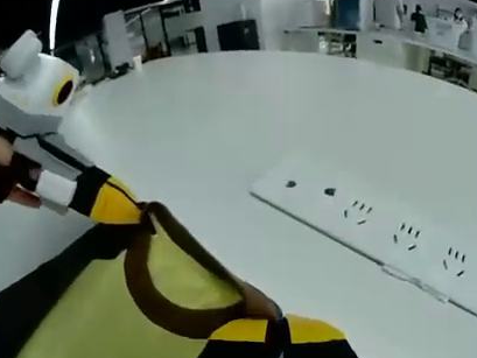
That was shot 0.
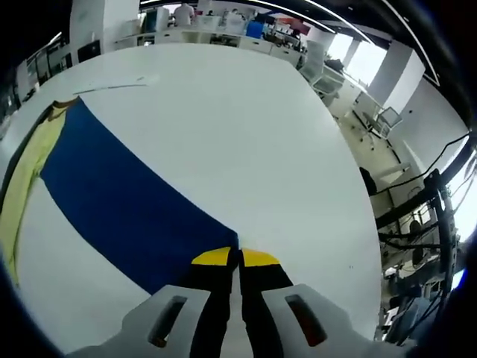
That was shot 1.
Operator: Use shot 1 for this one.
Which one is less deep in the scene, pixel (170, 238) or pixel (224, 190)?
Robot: pixel (170, 238)
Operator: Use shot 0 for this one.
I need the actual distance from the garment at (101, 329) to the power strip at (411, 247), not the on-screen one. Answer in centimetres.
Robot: 22.0 cm
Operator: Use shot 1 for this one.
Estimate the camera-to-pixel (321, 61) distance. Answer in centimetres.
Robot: 121.2 cm
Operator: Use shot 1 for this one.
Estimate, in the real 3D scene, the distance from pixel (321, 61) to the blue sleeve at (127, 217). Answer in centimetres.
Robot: 206.3 cm
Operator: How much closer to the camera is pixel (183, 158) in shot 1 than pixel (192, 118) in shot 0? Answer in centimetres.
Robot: 21.0 cm
